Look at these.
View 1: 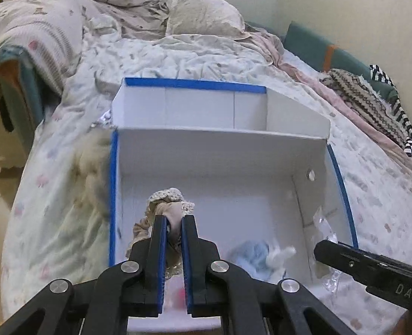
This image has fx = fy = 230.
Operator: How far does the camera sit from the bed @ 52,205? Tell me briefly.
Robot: That's 314 mm.
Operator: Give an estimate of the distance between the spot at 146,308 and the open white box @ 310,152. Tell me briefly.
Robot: It comes to 380 mm.
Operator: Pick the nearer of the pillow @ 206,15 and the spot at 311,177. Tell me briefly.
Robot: The closer one is the spot at 311,177.
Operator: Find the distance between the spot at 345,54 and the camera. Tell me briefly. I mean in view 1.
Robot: 1046 mm from the camera.
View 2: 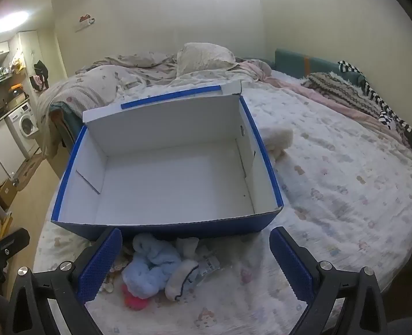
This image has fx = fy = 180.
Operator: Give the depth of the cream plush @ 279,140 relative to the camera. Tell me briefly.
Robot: About 367 mm.
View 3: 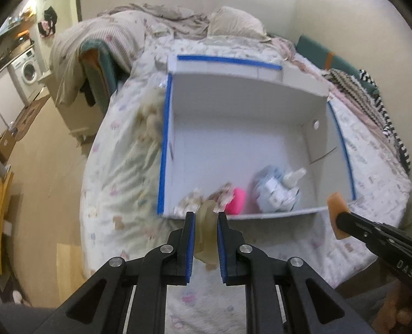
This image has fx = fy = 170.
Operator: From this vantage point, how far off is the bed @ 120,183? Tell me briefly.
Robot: 300 mm or so.
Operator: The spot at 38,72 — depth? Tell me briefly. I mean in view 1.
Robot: The camera is 393 mm from the spot at 38,72.
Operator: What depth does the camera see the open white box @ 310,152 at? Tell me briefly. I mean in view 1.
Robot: Looks like 377 mm.
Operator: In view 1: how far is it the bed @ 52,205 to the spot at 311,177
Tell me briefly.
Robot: They're about 457 mm apart.
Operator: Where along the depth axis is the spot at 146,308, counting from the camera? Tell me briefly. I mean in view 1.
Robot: 65 mm.
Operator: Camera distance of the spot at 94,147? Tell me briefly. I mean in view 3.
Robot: Looks like 331 mm.
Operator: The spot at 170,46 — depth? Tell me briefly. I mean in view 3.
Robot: Estimated at 747 mm.
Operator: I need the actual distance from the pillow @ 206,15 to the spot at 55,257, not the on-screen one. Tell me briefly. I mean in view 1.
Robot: ~1205 mm
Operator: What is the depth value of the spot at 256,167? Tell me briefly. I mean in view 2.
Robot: Close to 283 mm.
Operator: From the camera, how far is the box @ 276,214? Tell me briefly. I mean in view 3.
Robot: Approximately 191 mm.
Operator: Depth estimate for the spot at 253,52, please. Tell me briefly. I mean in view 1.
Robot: Maybe 1033 mm.
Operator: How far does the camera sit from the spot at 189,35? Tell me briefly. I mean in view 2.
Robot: Its depth is about 1383 mm.
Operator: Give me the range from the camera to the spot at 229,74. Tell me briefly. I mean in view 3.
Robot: The camera is 252 mm from the spot at 229,74.
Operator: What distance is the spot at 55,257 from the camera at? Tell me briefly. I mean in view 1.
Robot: About 274 mm.
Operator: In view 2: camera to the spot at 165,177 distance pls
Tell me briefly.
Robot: The camera is 363 mm from the spot at 165,177.
